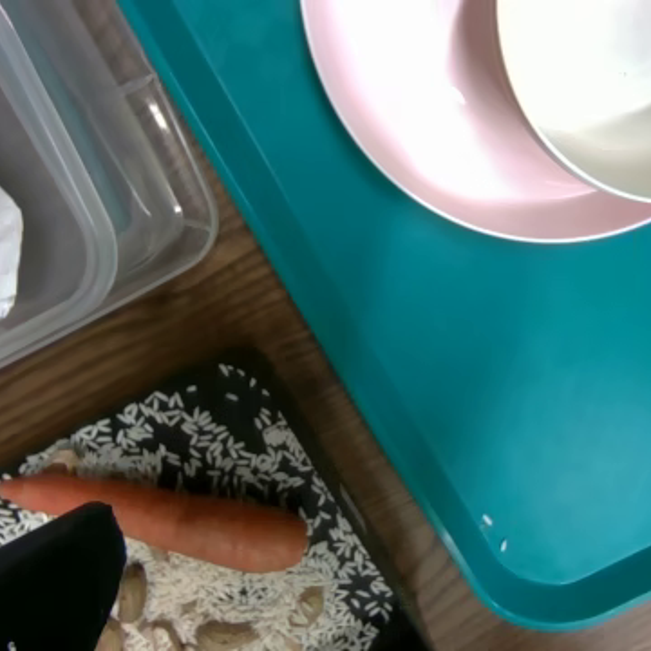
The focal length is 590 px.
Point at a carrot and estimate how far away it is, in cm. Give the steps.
Location: (250, 539)
Endpoints: (146, 543), (158, 488)
Apparent size = √((158 - 146)² + (543 - 488)²) = 56 px
True size ≈ 2.2 cm
Distance from the camera = focal length × true size / apparent size = 590 × 2.2 / 56 = 23.2 cm
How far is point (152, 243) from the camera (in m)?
0.234
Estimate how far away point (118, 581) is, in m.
0.096
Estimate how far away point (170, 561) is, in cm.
27.4
